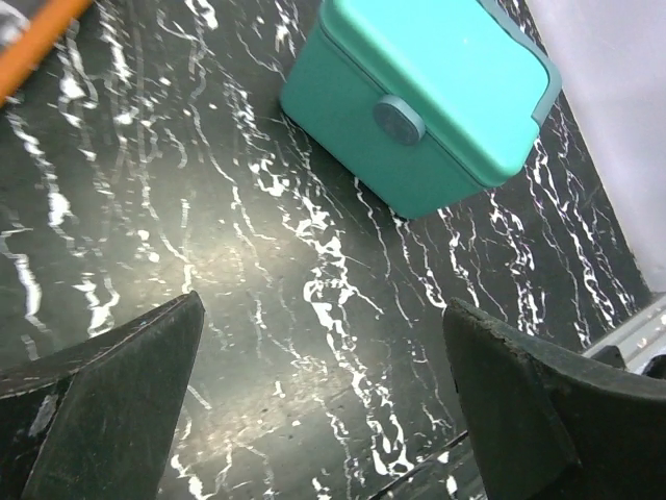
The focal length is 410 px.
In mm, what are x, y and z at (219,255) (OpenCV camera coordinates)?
(-98, 3, 377)

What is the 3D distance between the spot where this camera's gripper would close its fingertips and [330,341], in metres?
0.263

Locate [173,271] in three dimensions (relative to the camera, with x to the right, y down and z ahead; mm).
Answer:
(-134, 16, 358)

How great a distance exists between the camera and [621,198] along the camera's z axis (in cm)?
63.9

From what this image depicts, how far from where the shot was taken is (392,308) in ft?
1.440

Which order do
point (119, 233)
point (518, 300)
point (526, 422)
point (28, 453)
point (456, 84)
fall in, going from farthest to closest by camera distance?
point (518, 300)
point (119, 233)
point (456, 84)
point (526, 422)
point (28, 453)

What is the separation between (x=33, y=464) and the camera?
6.5 centimetres

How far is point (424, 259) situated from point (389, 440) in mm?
196

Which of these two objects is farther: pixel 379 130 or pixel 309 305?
pixel 309 305

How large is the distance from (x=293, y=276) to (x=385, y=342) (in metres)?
0.120

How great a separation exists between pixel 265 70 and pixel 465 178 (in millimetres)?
241

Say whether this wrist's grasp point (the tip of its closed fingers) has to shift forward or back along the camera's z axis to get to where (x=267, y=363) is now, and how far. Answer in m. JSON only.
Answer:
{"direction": "forward", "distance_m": 0.226}

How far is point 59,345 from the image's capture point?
313 mm

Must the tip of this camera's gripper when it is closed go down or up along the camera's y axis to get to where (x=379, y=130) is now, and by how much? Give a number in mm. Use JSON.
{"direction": "up", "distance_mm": 128}

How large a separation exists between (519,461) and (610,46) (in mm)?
752

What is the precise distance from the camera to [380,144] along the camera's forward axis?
14.95 inches

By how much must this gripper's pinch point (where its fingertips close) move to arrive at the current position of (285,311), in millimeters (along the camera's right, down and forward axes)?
(-36, 38, 242)

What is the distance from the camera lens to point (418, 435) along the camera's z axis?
421mm

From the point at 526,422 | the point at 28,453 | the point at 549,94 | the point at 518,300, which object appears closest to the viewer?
the point at 28,453

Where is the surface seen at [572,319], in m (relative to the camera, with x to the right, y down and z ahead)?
(0.336, 0.090, 0.548)

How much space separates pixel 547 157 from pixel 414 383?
1.309 feet

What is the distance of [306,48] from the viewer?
1.119ft

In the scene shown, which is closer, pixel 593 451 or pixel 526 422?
pixel 593 451

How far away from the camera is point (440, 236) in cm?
48.5

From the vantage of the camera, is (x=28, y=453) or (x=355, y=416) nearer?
(x=28, y=453)

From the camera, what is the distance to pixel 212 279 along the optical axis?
0.370 metres

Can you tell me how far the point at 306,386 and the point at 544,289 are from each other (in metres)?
0.354
